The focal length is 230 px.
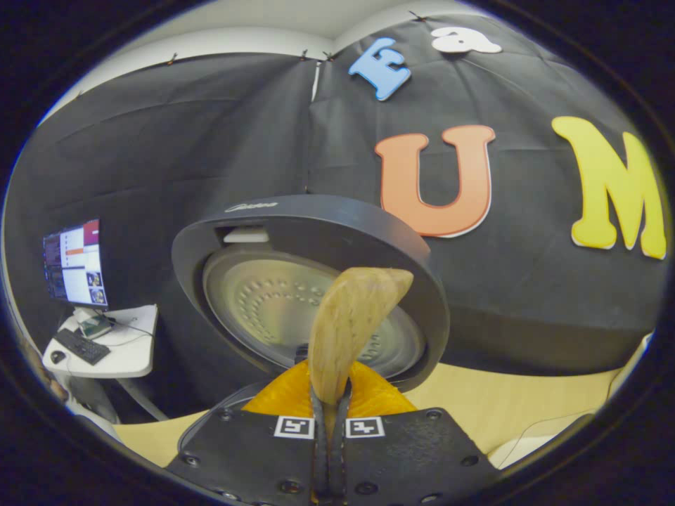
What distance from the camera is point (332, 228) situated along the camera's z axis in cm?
9.2

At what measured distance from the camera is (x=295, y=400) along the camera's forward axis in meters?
0.08

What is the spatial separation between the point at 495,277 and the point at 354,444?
1.694ft

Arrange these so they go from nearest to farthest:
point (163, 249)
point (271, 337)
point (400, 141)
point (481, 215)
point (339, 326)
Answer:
point (339, 326) < point (271, 337) < point (481, 215) < point (400, 141) < point (163, 249)

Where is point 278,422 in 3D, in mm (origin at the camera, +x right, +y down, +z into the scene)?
(-21, 68, 59)

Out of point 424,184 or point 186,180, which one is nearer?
point 424,184

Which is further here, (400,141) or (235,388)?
(235,388)

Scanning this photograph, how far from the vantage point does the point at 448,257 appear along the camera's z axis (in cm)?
52.1

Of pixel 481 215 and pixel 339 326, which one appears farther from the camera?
pixel 481 215

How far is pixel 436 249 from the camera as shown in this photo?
546 millimetres

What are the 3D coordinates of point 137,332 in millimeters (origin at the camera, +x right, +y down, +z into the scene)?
(-690, 290, 520)

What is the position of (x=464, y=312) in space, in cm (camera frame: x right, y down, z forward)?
(31.4, 15.6, 49.0)

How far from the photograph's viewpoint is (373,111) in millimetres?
664

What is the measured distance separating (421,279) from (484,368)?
1.955 ft

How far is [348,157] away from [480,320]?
2.324 feet

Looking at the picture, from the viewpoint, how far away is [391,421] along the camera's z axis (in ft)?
0.20

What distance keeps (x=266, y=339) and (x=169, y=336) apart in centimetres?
89.1

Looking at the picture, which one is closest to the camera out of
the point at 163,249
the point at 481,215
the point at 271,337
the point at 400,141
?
the point at 271,337

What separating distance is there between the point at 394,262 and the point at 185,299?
99.9 cm

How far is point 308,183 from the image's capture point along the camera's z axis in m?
0.94

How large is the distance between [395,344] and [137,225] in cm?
101.2

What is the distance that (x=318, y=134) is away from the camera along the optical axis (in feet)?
2.91

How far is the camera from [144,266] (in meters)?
0.70
